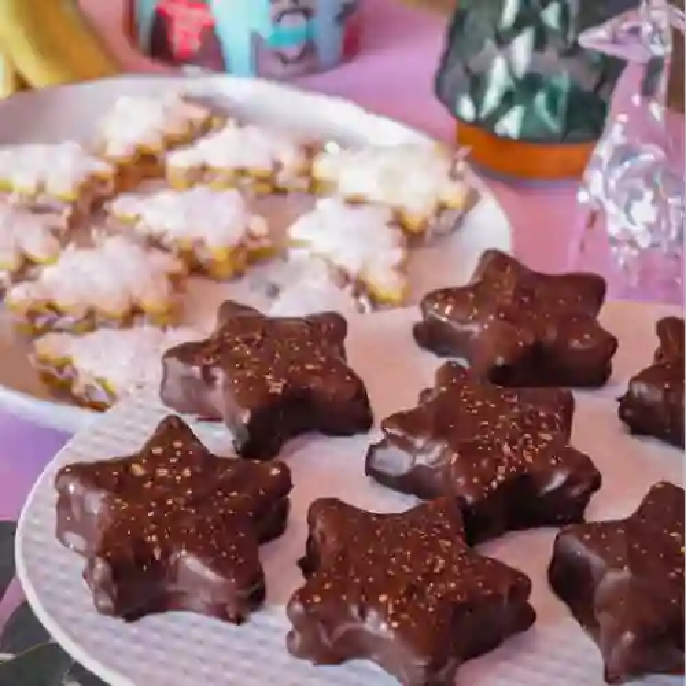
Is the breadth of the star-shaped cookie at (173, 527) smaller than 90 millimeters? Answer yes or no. yes
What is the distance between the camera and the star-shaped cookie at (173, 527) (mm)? 505 millimeters
